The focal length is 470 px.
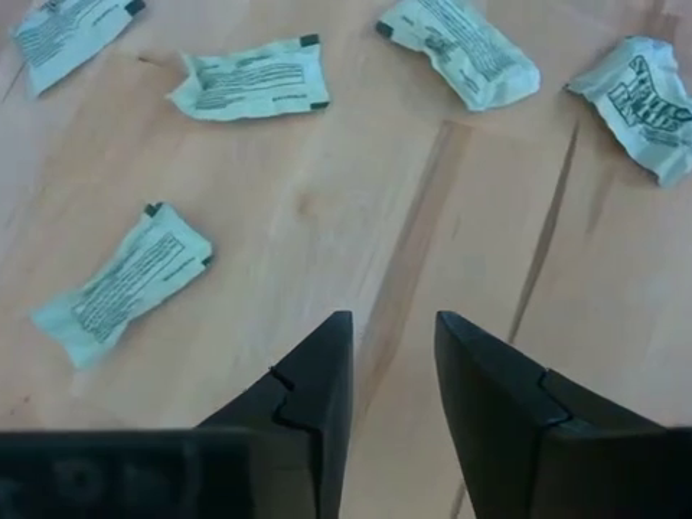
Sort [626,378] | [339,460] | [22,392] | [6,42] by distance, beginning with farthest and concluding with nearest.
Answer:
1. [6,42]
2. [22,392]
3. [626,378]
4. [339,460]

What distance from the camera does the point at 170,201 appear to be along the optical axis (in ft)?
0.56

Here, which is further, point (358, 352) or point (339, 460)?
point (358, 352)

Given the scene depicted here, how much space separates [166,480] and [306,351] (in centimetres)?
4.7

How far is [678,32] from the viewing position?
0.524 ft

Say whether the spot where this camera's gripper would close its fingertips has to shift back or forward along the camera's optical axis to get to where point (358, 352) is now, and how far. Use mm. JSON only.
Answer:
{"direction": "forward", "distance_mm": 42}

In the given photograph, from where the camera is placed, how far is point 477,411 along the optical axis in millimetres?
79

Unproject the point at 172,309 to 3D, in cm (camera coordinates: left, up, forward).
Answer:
(5.9, -1.7, 16.1)

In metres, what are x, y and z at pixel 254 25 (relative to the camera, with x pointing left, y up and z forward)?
(0.035, 0.090, 0.180)

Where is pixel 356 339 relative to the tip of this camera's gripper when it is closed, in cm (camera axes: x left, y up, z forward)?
(1.0, -0.8, 4.3)

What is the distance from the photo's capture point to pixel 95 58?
7.31 inches

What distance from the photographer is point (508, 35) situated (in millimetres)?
167

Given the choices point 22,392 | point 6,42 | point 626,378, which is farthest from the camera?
point 6,42

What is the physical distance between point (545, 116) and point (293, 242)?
97 mm

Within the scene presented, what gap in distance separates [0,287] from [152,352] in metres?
0.06

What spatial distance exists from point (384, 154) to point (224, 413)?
0.12 meters

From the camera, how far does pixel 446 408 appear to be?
0.316ft

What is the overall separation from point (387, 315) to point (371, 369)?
0.059 feet

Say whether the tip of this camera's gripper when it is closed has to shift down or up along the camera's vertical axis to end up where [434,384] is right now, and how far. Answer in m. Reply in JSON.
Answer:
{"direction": "down", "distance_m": 0.021}

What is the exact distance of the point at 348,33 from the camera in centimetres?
17.5

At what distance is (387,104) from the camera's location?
0.17m

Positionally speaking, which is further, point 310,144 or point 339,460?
point 310,144

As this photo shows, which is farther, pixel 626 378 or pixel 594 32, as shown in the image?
pixel 594 32

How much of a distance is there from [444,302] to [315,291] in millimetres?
43

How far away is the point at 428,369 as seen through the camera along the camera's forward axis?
14.7cm

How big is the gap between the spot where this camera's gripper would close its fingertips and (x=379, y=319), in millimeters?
43

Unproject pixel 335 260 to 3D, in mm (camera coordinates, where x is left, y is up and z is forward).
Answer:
(3, 0, 158)
